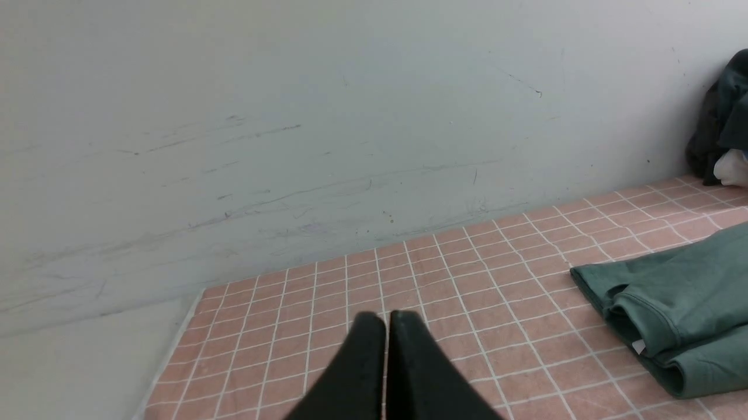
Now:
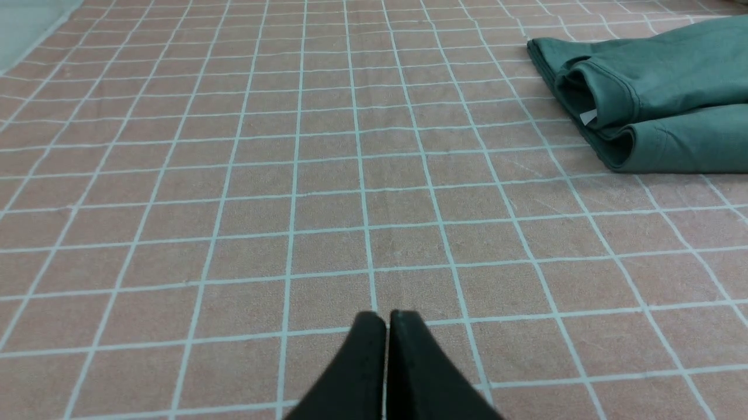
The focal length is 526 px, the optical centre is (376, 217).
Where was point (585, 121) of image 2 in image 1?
[638, 350]
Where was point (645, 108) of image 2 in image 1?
[685, 336]
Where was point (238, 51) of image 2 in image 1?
[332, 320]
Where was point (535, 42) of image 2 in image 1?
[576, 270]
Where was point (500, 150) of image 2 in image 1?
[572, 389]
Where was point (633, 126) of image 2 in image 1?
[678, 360]
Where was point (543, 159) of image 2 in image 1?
[612, 393]
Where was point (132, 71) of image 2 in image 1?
[253, 357]
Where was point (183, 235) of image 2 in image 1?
out of view
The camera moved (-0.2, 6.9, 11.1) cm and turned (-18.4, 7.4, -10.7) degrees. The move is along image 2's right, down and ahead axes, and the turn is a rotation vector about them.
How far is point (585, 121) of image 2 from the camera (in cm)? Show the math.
Match in image 1: (638, 350)
Lens distortion: small
With the camera's turn undone = (638, 350) rotated by (18.4, -7.4, 10.7) degrees = (538, 213)
Parallax in y = 213 - 121 = 92 px
Pixels from centre = 213 - 217 = -4 px
Depth = (focal length * move down - pixels from centre * move ahead) / parallax = (526 * 6.9 - (-4) * 11.1) / 92 = (3629.4 - (-44.4)) / 92 = 3673.8 / 92 = 39.9 cm
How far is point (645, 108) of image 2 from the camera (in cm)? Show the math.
Match in image 1: (685, 336)
Lens distortion: small
With the camera's turn undone = (685, 336) rotated by (18.4, -7.4, 10.7) degrees = (582, 208)
Parallax in y = 208 - 108 = 100 px
Pixels from centre = 208 - 217 = -9 px
Depth = (focal length * move down - pixels from centre * move ahead) / parallax = (526 * 6.9 - (-9) * 11.1) / 100 = (3629.4 - (-99.9)) / 100 = 3729.3 / 100 = 37.3 cm
